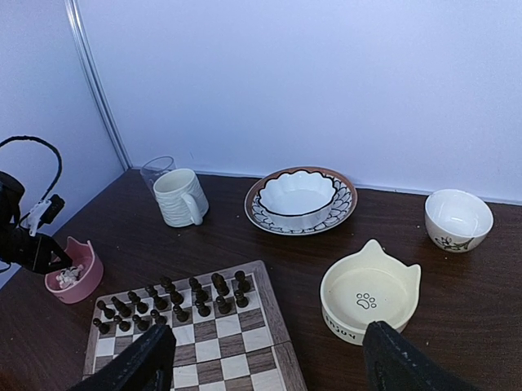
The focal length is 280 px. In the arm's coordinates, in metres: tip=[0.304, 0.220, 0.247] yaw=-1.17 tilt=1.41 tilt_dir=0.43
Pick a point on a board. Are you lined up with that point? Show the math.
Board: pixel (240, 349)
Spot straight below the gripper: below the picture
Gap right in the picture ≈ -0.072 m
Gap up in the picture ≈ 0.096 m
Picture right, in the arm's axes = (cos(yaw), sin(yaw)) = (cos(-1.17), sin(-1.17)) = (0.390, -0.921)
Picture up, in the arm's axes = (-sin(yaw), cos(yaw)) = (0.921, 0.390)
Move = gap right × picture right + gap up × picture up = -0.072 × (0.390, -0.921) + 0.096 × (0.921, 0.390) = (0.060, 0.104) m
New position = tip + move = (0.304, 0.220) + (0.060, 0.104) = (0.364, 0.324) m
Distance to move = √(0.060² + 0.104²) = 0.120 m
Lined up (within 0.02 m)? 0.120 ≥ 0.02, so no
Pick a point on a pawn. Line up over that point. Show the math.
Pawn: pixel (103, 327)
Spot straight below the gripper: below the picture
Gap right in the picture ≈ -0.276 m
Gap up in the picture ≈ 0.116 m
Picture right, in the arm's axes = (cos(yaw), sin(yaw)) = (cos(-1.17), sin(-1.17)) = (0.390, -0.921)
Picture up, in the arm's axes = (-sin(yaw), cos(yaw)) = (0.921, 0.390)
Move = gap right × picture right + gap up × picture up = -0.276 × (0.390, -0.921) + 0.116 × (0.921, 0.390) = (-0.001, 0.299) m
New position = tip + move = (0.304, 0.220) + (-0.001, 0.299) = (0.303, 0.519) m
Distance to move = √((-0.001)² + 0.299²) = 0.299 m
Lined up to begin with (within 0.02 m)? 0.299 ≥ 0.02, so no
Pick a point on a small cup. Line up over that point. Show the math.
Small cup: pixel (180, 195)
Spot straight below the gripper: below the picture
Gap right in the picture ≈ -0.192 m
Gap up in the picture ≈ 0.374 m
Picture right, in the arm's axes = (cos(yaw), sin(yaw)) = (cos(-1.17), sin(-1.17)) = (0.390, -0.921)
Picture up, in the arm's axes = (-sin(yaw), cos(yaw)) = (0.921, 0.390)
Move = gap right × picture right + gap up × picture up = -0.192 × (0.390, -0.921) + 0.374 × (0.921, 0.390) = (0.270, 0.323) m
New position = tip + move = (0.304, 0.220) + (0.270, 0.323) = (0.574, 0.543) m
Distance to move = √(0.270² + 0.323²) = 0.421 m
Lined up to begin with (within 0.02 m)? 0.421 ≥ 0.02, so no
